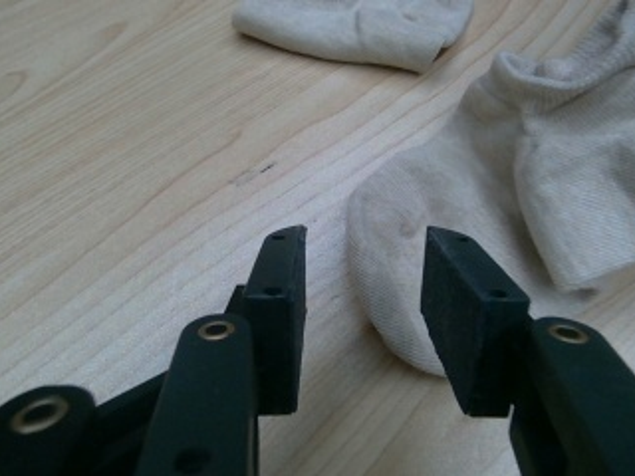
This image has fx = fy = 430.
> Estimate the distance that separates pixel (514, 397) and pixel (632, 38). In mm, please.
112 mm
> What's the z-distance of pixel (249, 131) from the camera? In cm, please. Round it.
17 cm
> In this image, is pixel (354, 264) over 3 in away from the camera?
Yep
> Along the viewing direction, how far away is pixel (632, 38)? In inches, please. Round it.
5 in
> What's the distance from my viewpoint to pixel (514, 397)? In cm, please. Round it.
7 cm
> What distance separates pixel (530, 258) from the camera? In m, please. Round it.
0.13 m
